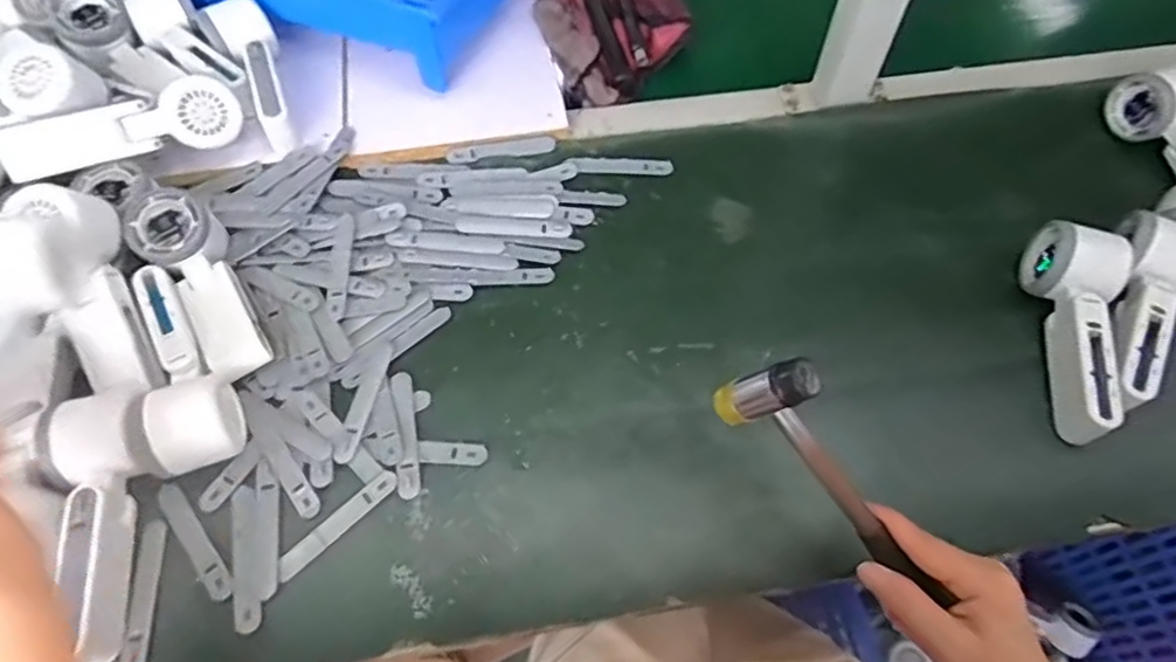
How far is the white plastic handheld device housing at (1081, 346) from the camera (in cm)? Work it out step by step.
Edges: (1077, 224), (1067, 444)
Physical size ≈ 16.4 cm
Size in the image = √((1077 − 1067)² + (444 − 224)²) = 220 px
Focal length ≈ 700 px
Depth = focal length × physical size / size in the image = 700 × 16.4 / 220 = 52.2 cm
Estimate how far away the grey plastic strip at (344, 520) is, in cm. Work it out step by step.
Edges: (278, 574), (395, 475)
Physical size ≈ 10.1 cm
Size in the image = √((395 − 278)² + (574 − 475)²) = 153 px
Depth = focal length × physical size / size in the image = 700 × 10.1 / 153 = 46.2 cm
